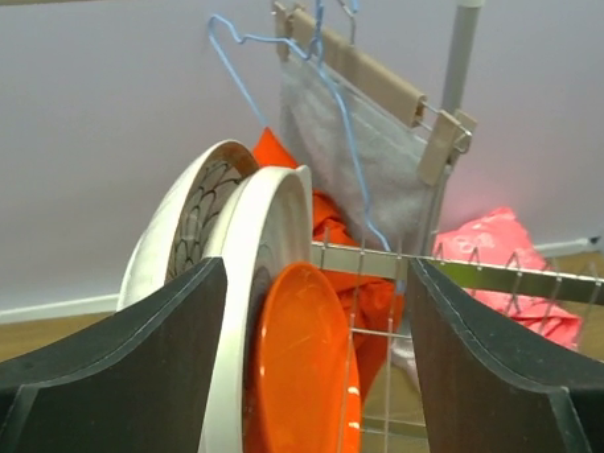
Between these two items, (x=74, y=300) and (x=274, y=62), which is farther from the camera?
(x=74, y=300)

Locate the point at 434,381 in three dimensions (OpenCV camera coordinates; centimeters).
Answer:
(2.9, 3.3, 11.1)

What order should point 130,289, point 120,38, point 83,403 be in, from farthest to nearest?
point 120,38 → point 130,289 → point 83,403

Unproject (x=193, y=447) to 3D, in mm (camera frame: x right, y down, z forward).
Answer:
(-25, 51, 122)

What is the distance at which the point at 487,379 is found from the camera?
0.234 feet

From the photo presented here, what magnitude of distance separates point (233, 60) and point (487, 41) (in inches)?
13.75

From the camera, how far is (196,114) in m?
0.68

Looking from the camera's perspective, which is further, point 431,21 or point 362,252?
point 431,21

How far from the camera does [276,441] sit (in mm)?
267

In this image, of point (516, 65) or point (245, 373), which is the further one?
point (516, 65)

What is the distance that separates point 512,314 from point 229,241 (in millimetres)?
673

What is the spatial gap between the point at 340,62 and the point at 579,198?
70.1 cm

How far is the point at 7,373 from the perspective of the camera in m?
0.07

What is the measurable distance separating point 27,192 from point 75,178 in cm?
6.7

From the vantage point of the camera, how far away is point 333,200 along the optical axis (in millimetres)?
530

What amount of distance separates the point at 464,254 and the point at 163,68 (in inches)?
20.84

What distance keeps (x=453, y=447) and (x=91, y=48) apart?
0.63 metres

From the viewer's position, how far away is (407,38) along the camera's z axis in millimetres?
673

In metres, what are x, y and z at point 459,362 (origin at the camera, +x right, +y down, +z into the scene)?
(0.027, 0.023, 0.088)

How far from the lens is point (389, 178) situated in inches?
16.89

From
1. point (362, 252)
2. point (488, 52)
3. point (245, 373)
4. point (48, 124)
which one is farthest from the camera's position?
point (488, 52)

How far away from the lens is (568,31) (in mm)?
705

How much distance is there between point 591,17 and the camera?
2.286 ft
